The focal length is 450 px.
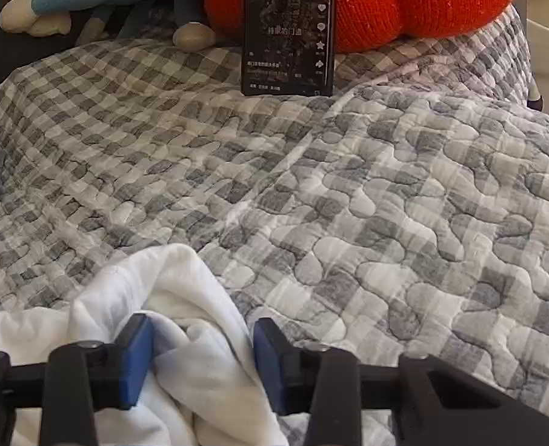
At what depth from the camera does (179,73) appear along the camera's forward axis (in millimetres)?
413

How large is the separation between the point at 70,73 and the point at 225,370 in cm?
46.0

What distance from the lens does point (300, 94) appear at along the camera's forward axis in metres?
0.334

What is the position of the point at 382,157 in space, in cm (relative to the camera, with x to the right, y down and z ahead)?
(6.2, -3.6, 24.8)

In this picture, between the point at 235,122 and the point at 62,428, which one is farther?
the point at 235,122

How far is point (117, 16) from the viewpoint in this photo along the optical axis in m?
0.581

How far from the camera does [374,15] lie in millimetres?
316

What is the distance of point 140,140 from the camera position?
354mm

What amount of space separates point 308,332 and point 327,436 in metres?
0.123

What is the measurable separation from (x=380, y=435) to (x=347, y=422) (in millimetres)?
84

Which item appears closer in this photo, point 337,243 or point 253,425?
point 253,425

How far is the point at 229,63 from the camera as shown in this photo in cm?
39.9

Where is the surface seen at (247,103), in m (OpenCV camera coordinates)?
(-0.019, -0.090, 0.333)

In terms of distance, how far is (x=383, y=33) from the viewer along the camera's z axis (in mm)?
335

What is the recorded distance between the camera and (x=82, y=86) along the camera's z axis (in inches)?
17.69

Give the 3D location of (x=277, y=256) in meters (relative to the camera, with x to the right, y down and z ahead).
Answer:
(0.001, 0.016, 0.216)

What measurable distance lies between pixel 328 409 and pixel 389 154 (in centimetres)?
20.1

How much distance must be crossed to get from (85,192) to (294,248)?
0.599 feet

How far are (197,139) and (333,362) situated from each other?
269mm

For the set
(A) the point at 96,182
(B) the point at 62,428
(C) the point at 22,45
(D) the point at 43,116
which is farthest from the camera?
(C) the point at 22,45

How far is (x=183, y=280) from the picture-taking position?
5.91 inches

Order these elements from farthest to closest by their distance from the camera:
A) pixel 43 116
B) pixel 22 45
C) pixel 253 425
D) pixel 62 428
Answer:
1. pixel 22 45
2. pixel 43 116
3. pixel 253 425
4. pixel 62 428

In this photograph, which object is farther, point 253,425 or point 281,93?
point 281,93
